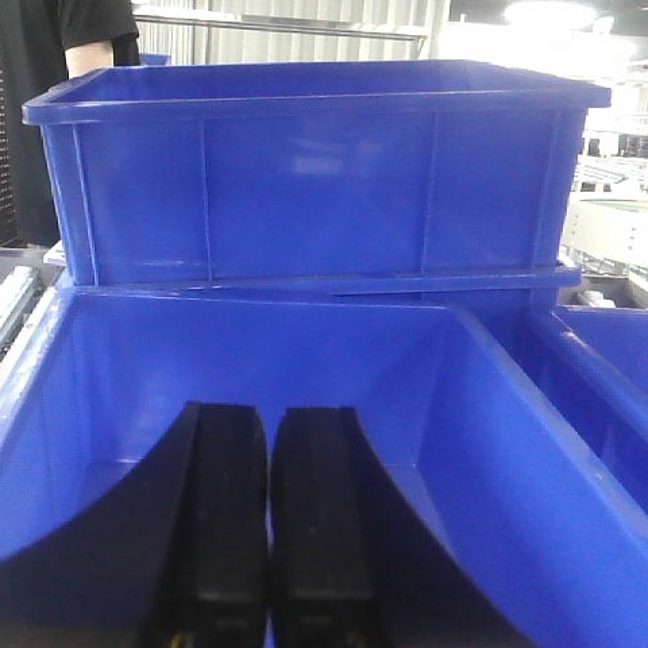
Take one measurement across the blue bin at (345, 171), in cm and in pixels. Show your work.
Real span ~ 42.6 cm
Opposite edges: (53, 180), (574, 164)
Span in pixels = sqrt((574 - 53)**2 + (180 - 164)**2) = 521 px
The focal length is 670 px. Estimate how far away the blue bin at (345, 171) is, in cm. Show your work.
Distance from the camera = focal length * real span / span in pixels = 670 * 42.6 / 521 = 54.8 cm
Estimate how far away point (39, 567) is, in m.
0.070
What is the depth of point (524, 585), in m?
0.426
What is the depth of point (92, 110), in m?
0.509
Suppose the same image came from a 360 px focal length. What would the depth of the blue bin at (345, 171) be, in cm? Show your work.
Distance from the camera = focal length * real span / span in pixels = 360 * 42.6 / 521 = 29.4 cm
